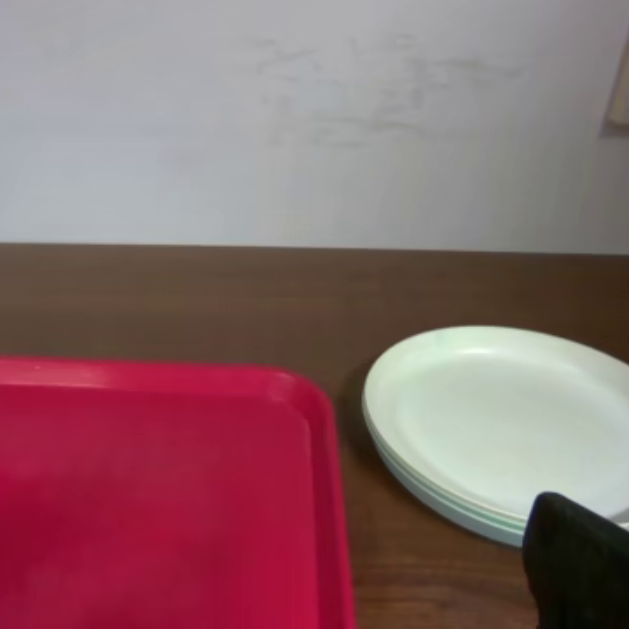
In order to align with the white plate at (511,413), should the arm translate left or right? Answer: Right
Determine the left-right offset of the tray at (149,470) from the fingertips. (in millimetres) Answer: 61 mm to the left
